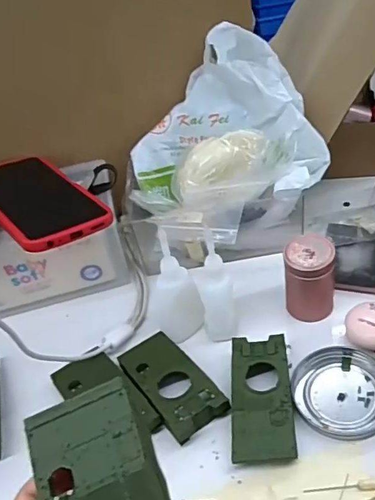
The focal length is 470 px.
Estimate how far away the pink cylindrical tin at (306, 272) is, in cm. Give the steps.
Opposite edges: (309, 233), (309, 322)
Physical size ~ 8.0 cm
Size in the image = 322 - 233 = 89 px
Distance from the camera = focal length * physical size / size in the image = 470 * 8.0 / 89 = 42.2 cm
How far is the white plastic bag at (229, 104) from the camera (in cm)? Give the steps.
Opposite edges: (130, 152), (329, 152)
Physical size ~ 21.0 cm
Size in the image = 329 - 130 = 199 px
Distance from the camera = focal length * physical size / size in the image = 470 * 21.0 / 199 = 49.6 cm
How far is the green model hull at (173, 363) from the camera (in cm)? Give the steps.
Opposite edges: (142, 341), (206, 425)
Physical size ~ 8.5 cm
Size in the image = sqrt((206 - 142)**2 + (425 - 341)**2) = 106 px
Distance from the camera = focal length * physical size / size in the image = 470 * 8.5 / 106 = 37.7 cm
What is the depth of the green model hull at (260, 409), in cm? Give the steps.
Opposite edges: (244, 337), (254, 463)
Physical size ~ 9.7 cm
Size in the image = sqrt((254 - 244)**2 + (463 - 337)**2) = 126 px
Distance from the camera = focal length * physical size / size in the image = 470 * 9.7 / 126 = 36.2 cm
